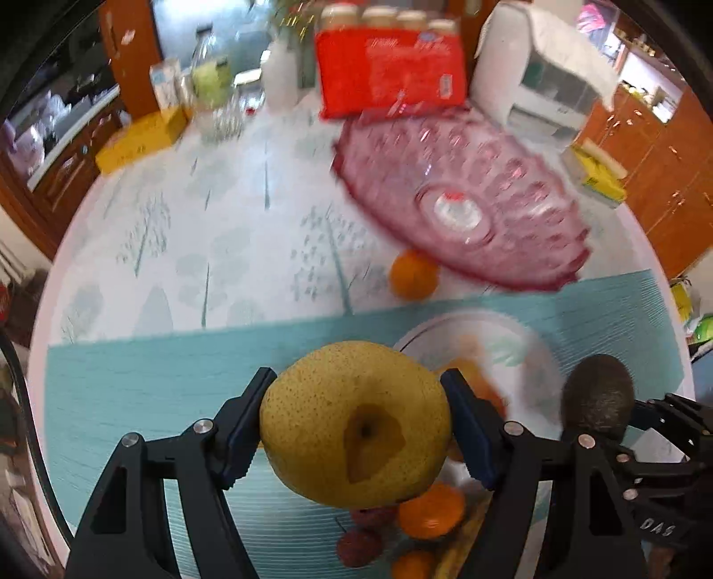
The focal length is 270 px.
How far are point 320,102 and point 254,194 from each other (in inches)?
10.92

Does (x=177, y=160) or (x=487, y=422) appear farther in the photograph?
(x=177, y=160)

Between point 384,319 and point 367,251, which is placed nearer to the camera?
point 384,319

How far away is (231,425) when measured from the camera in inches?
2.95

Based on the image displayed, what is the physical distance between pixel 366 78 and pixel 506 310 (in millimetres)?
371

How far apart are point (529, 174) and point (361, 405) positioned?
1.138 feet

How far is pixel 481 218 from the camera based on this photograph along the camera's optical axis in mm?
281

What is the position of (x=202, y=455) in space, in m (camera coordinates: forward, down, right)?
(0.059, 0.043, -0.043)

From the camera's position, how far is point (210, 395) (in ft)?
0.617

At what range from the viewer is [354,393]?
0.268 feet

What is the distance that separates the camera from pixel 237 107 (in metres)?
0.317

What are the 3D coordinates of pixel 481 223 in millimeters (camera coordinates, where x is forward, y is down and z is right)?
(278, -88, 143)

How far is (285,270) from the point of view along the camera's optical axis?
24.1 cm

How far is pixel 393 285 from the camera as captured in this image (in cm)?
21.9

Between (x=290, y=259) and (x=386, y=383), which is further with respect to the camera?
(x=290, y=259)

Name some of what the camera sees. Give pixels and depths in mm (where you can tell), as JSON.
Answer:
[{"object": "avocado", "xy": [597, 401]}, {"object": "red pack", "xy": [388, 71], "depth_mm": 305}, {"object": "yellow pear", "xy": [356, 423], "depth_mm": 80}]

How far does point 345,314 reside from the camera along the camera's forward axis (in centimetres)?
22.5

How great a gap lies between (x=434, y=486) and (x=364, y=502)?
0.101 m
